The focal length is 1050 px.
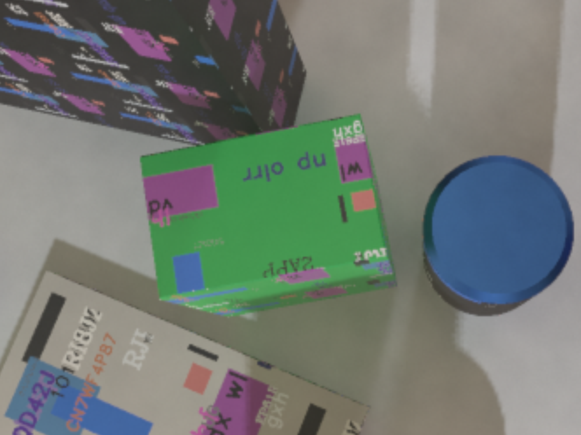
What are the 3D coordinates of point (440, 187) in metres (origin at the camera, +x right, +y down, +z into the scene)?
(0.067, -0.013, 0.465)

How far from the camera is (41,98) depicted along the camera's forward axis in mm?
571

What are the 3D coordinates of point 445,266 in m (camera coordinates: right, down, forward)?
(0.068, 0.021, 0.458)

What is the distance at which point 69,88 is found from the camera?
0.520 metres

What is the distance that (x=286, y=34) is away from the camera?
519mm

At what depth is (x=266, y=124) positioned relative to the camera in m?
0.522

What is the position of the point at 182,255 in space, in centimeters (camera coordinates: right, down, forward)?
(-4.5, 1.6, 43.7)

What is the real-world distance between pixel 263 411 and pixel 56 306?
129mm

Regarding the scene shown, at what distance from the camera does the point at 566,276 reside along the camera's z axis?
0.570 meters

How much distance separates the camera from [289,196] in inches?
17.12

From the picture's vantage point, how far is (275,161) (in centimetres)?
43.8

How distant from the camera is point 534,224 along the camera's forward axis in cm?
45.5

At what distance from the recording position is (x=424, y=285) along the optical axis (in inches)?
22.79
